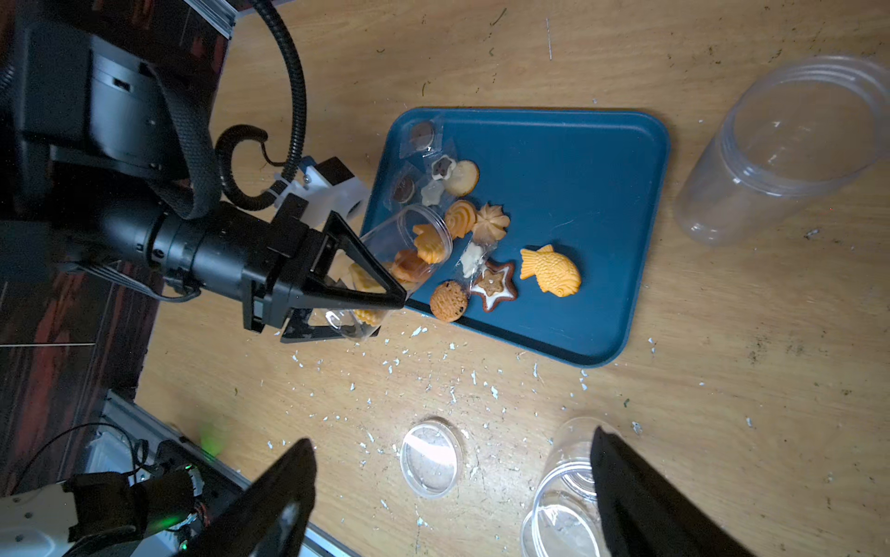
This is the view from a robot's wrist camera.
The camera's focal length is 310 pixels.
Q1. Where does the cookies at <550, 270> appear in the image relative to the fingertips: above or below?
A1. above

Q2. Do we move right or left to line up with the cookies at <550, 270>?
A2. right

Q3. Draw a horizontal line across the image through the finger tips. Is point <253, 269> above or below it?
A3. above

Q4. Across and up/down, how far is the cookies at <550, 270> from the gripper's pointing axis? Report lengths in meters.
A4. right: 0.089, then down: 0.035

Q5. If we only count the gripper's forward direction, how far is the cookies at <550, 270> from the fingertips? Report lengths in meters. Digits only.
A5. 0.195

